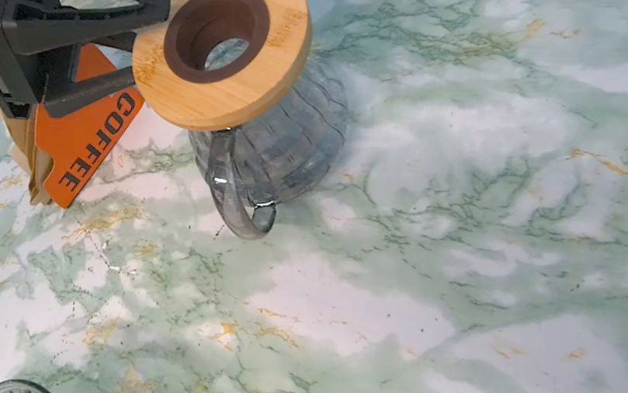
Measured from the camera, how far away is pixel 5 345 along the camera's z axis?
0.38 meters

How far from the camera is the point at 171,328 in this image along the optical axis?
33.9cm

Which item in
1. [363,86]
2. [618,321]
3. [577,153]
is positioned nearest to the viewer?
[618,321]

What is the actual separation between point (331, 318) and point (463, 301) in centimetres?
6.8

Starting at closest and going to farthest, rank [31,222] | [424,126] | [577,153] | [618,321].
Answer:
[618,321]
[577,153]
[424,126]
[31,222]

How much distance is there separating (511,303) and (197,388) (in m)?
0.18

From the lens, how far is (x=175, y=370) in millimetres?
328

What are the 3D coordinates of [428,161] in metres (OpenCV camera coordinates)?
(0.063, -0.020, 0.331)

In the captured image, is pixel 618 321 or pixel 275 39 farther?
pixel 618 321

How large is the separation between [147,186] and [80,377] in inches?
5.42

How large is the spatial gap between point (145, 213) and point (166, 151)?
49 millimetres

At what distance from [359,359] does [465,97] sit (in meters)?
0.16

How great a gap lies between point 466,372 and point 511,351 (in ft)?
0.07

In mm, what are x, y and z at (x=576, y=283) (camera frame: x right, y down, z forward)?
(119, 37, 288)

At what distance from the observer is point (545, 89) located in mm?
327

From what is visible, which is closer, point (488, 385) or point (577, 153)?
point (488, 385)

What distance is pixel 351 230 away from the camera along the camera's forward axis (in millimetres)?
329

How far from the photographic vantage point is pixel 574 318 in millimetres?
283

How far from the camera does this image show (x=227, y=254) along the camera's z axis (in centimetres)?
34.7

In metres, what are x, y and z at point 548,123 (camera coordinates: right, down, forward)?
(0.122, -0.039, 0.320)

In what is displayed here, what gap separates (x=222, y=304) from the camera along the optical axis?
0.34m

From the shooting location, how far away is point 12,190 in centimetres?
43.6

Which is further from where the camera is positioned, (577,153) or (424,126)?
(424,126)
